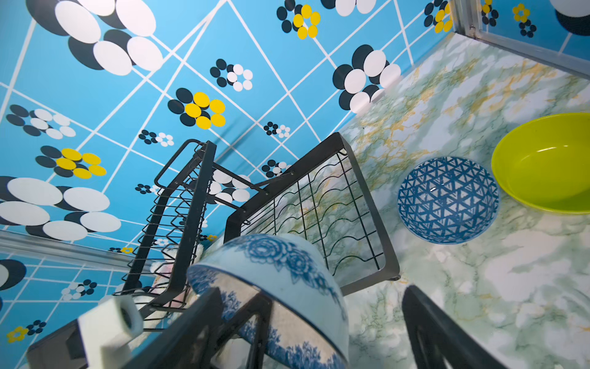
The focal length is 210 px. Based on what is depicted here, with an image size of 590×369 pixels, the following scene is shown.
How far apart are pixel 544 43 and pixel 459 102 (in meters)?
0.158

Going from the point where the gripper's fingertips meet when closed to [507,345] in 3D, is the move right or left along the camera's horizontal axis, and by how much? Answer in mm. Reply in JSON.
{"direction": "right", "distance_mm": 214}

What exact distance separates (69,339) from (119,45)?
45.6 centimetres

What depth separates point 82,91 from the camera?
16.31 inches

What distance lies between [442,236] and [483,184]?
8.1cm

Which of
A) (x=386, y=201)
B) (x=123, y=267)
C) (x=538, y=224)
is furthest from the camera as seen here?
(x=123, y=267)

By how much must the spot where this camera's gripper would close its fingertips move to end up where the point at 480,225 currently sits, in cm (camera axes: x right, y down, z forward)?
(21.4, 0.1, 16.0)

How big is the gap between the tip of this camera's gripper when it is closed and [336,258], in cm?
31.1

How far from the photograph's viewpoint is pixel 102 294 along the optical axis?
67.8 centimetres

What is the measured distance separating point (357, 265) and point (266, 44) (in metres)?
0.441

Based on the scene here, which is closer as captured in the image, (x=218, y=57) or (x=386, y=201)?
(x=386, y=201)

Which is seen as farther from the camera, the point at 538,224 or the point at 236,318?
the point at 538,224

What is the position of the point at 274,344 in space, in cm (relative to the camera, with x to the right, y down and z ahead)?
(-2.9, 13.8, 18.6)

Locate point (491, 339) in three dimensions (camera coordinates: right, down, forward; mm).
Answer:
(205, 165, 229)

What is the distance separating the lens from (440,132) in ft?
1.233

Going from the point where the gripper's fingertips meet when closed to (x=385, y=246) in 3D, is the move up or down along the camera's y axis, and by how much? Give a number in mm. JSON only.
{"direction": "down", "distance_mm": 39}

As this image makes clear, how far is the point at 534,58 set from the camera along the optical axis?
1.167ft

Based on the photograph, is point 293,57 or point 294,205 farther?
point 294,205

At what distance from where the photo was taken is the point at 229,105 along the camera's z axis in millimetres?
490

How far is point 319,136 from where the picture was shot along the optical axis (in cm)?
59.6

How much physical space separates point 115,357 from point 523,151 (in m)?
0.466

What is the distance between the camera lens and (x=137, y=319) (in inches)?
6.52

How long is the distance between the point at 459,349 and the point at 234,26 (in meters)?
0.501

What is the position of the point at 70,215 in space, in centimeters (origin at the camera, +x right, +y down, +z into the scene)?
(-68.6, 9.4, 59.8)

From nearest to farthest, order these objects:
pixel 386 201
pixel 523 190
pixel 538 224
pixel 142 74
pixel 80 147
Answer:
pixel 538 224 < pixel 523 190 < pixel 386 201 < pixel 142 74 < pixel 80 147

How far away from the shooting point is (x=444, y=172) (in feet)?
1.011

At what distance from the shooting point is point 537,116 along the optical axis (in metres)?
0.294
